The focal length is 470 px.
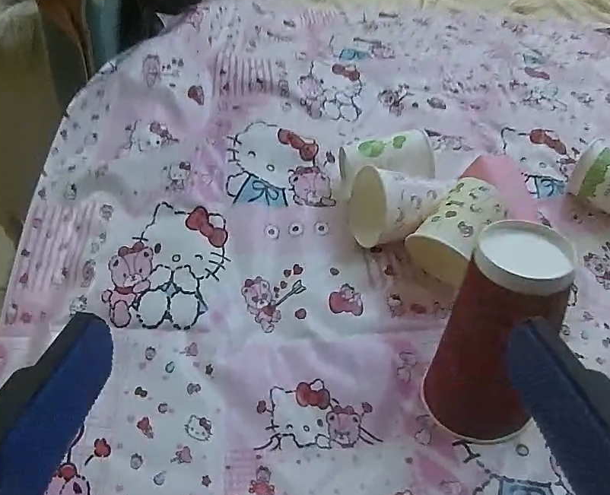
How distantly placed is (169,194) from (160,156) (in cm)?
5.4

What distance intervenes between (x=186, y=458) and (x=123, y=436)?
4.2 cm

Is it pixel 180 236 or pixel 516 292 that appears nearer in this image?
pixel 516 292

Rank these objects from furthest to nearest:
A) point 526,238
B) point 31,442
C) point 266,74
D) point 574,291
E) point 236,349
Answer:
point 266,74, point 574,291, point 236,349, point 526,238, point 31,442

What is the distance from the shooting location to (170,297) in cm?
34.5

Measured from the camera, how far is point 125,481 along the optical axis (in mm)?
236

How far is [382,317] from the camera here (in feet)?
1.167

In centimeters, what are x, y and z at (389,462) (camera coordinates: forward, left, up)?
(26.7, -5.1, -13.5)

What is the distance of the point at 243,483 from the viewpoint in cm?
25.2

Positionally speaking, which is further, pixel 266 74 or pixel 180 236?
pixel 266 74

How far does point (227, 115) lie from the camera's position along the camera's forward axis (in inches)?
21.61

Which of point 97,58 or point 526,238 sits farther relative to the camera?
point 97,58

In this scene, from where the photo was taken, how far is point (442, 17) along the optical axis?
34.66 inches

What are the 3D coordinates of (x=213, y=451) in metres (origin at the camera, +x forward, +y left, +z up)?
(0.264, 0.055, -0.126)

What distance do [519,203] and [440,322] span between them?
0.132m

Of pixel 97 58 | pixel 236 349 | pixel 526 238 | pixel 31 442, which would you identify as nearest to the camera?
pixel 31 442

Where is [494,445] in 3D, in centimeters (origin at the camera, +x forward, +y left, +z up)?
(27.1, -12.2, -13.3)

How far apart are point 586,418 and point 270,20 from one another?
32.37 inches

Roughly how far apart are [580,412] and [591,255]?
41.3 centimetres

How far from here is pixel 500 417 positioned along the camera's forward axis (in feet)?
0.852

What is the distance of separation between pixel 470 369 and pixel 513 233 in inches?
3.24

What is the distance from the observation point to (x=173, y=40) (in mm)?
552

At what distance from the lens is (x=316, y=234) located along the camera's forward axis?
1.364 feet
